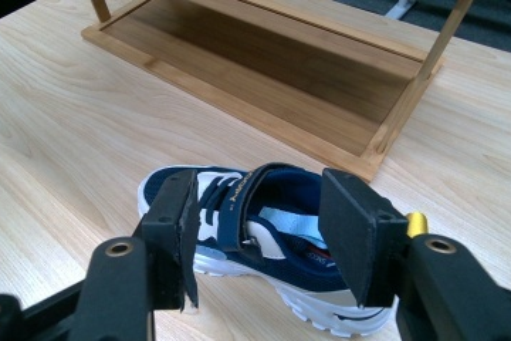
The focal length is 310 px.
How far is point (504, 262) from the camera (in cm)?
25.7
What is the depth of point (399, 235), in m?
0.072
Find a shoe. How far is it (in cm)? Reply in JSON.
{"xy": [260, 237], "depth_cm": 19.0}
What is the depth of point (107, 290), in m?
0.056
